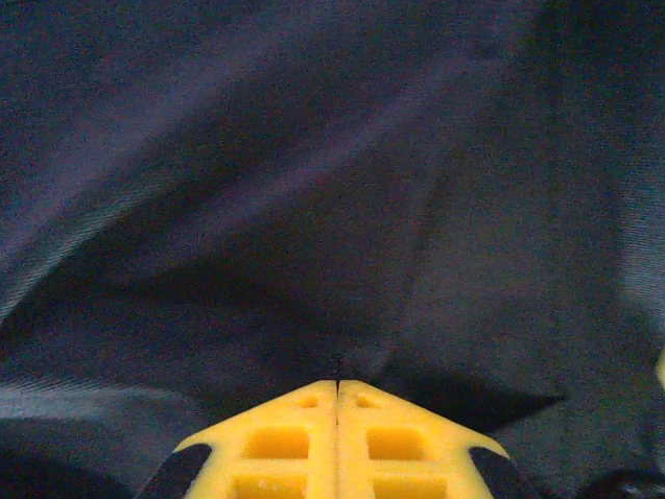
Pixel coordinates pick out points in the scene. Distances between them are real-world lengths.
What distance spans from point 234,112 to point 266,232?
3.2 cm

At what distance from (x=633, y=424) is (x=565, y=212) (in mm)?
66

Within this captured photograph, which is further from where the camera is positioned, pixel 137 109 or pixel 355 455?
pixel 137 109

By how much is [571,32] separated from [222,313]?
122 millimetres

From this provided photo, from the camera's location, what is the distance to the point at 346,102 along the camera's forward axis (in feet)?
0.36

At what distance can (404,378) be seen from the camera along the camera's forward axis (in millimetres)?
120

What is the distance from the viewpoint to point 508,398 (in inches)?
4.78

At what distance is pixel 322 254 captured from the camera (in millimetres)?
114

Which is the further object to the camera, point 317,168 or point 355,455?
point 317,168

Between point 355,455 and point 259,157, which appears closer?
point 355,455

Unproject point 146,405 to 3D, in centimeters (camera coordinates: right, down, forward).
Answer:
(-5.1, 4.3, 11.3)

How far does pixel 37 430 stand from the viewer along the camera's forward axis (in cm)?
11.1

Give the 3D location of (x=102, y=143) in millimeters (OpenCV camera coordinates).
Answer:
(-59, -27, 105)

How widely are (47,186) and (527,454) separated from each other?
0.16m

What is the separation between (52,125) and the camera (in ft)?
0.36

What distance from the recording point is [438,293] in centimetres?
11.7

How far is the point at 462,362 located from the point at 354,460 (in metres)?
0.07

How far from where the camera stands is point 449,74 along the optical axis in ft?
0.35

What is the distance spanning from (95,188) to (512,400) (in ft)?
0.43

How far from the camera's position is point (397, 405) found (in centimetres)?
7.7

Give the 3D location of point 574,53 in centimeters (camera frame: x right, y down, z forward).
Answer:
(6.6, -5.3, 11.0)
